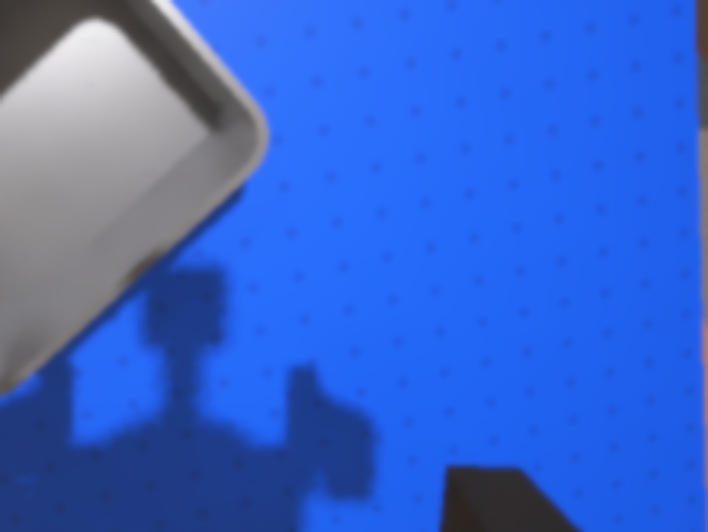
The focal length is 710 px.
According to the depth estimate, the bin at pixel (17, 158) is 21.1 cm from the camera.
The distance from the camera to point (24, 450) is 24.4 cm.
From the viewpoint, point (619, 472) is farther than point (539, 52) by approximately 6.9 cm.
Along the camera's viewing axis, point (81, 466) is 25.4 cm out.
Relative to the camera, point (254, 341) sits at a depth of 26.4 cm.
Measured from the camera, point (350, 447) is 29.1 cm away.
